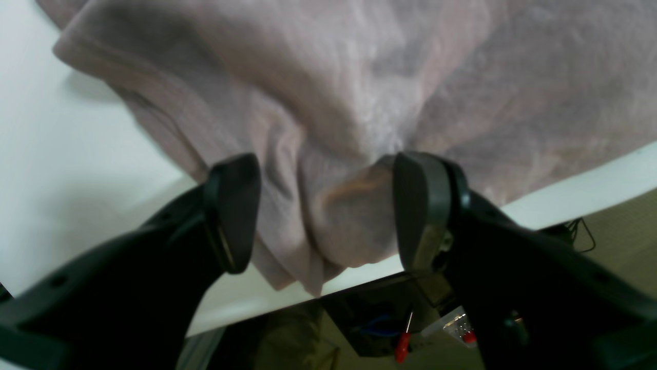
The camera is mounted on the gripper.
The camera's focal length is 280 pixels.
Can you tell how far the spot at pixel <357, 40> is from the camera? I need it in cm. Answer in a sentence.

Relative to the camera, the spot at pixel <357, 40> sits at a depth of 11.3 centimetres.

How far is the spot at pixel <154, 139> from the spot at pixel <357, 40>? I need it in cm. Reply in plain English.

Straight-line distance, the spot at pixel <154, 139> to the spot at pixel <357, 40>: 11.3 centimetres.

Checking: how far is the spot at pixel <154, 139> from my camera right now? I need it in cm. Answer in a sentence.

Along the camera's viewing axis, the spot at pixel <154, 139> is 14.4 centimetres out.

